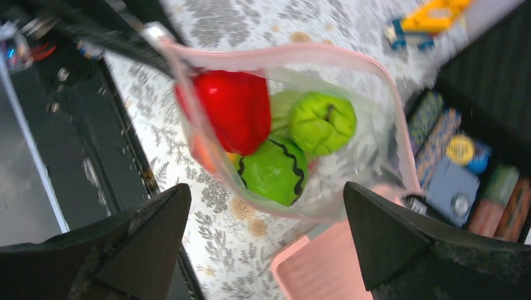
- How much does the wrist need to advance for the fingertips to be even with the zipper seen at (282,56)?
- 79 mm
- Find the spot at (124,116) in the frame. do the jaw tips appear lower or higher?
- Lower
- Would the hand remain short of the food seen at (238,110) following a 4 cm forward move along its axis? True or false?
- True
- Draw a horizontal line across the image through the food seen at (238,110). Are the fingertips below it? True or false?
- True
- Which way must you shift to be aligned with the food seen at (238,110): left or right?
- Left
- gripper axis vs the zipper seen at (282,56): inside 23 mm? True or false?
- False
